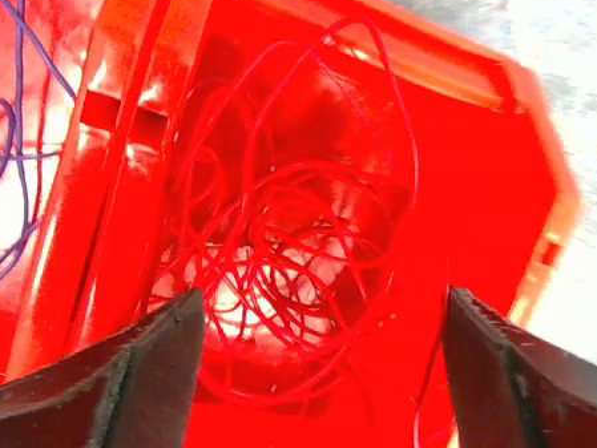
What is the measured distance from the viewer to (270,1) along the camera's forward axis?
0.14m

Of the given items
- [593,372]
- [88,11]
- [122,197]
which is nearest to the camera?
[593,372]

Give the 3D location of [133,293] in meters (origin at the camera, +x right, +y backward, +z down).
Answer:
(-0.037, -0.120, 0.016)

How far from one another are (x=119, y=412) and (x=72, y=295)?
0.04 meters

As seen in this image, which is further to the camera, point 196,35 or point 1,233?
point 1,233

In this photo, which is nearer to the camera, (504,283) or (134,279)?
(134,279)

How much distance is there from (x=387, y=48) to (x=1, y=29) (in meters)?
0.12

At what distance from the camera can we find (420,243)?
19.0 centimetres

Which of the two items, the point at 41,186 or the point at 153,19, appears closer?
the point at 153,19

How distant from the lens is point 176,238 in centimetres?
19.3

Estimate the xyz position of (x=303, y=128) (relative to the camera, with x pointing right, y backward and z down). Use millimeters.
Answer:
(2, -194, -35)

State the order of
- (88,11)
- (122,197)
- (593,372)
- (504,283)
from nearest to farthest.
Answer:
1. (593,372)
2. (122,197)
3. (504,283)
4. (88,11)

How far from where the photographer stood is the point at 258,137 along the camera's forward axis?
191mm

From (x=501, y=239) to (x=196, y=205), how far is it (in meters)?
0.11

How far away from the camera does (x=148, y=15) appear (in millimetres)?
113

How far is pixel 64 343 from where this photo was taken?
11.9 centimetres

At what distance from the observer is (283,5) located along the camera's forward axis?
143mm

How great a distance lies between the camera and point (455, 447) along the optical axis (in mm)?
153

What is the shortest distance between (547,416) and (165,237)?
144 mm

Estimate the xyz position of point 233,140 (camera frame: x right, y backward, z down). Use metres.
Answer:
(-0.023, -0.190, -0.030)

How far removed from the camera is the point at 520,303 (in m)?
0.14

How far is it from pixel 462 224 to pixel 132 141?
108 mm

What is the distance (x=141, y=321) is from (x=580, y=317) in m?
0.23
